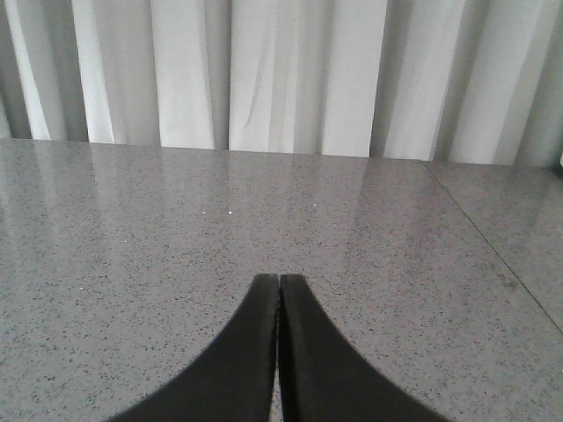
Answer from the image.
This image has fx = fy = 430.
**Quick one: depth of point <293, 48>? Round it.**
76 centimeters

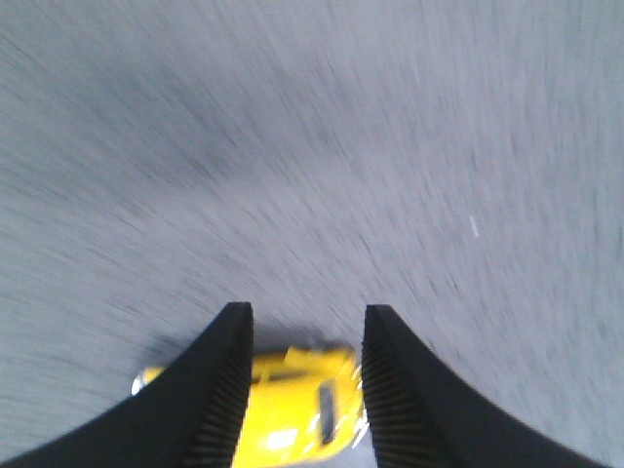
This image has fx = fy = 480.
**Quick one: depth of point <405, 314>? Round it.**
25 centimeters

